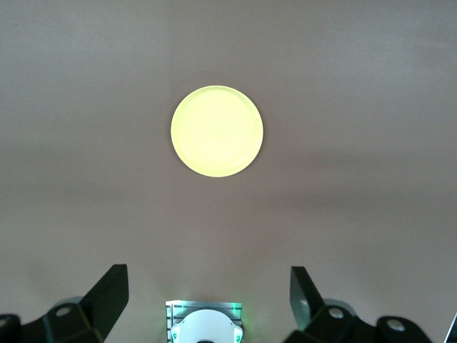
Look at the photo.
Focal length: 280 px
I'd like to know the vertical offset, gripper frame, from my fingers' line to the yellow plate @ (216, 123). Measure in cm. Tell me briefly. 11.3 centimeters up relative to the gripper axis.
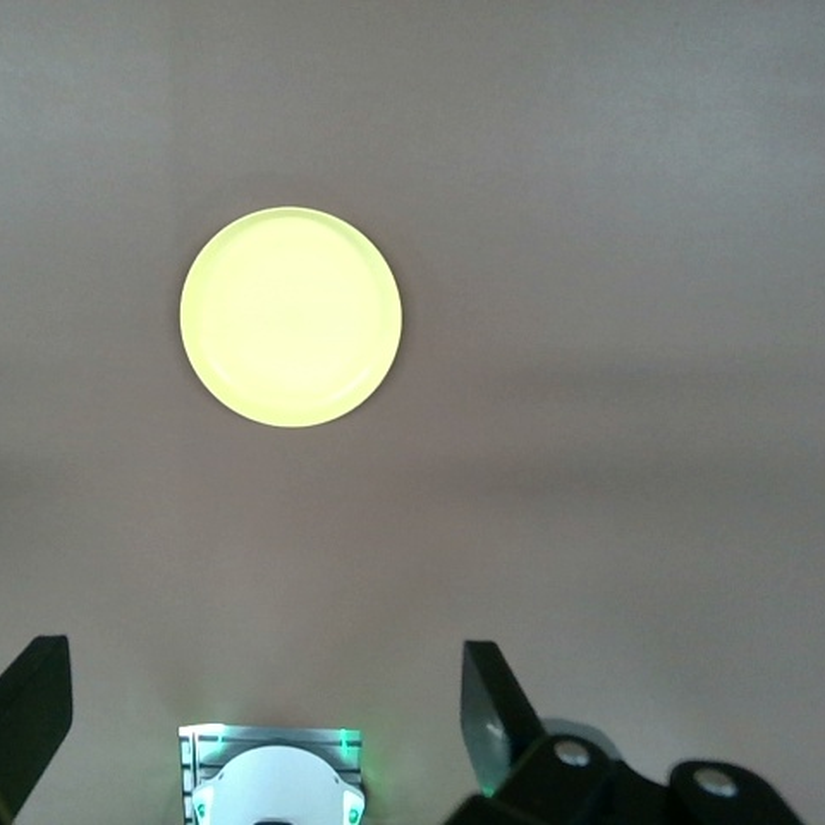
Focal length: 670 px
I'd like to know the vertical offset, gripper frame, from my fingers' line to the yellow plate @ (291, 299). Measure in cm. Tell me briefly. 11.0 centimeters up relative to the gripper axis.
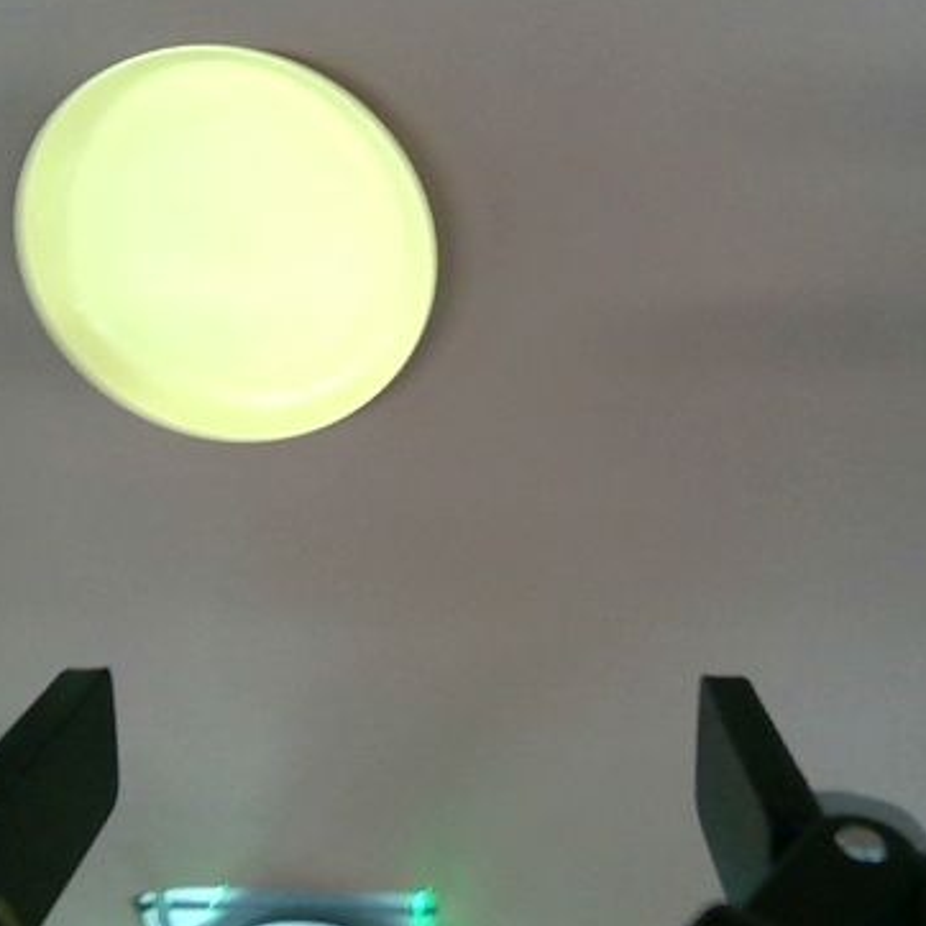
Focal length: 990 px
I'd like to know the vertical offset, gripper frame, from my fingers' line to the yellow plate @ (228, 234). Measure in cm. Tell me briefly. 7.4 centimeters up relative to the gripper axis.
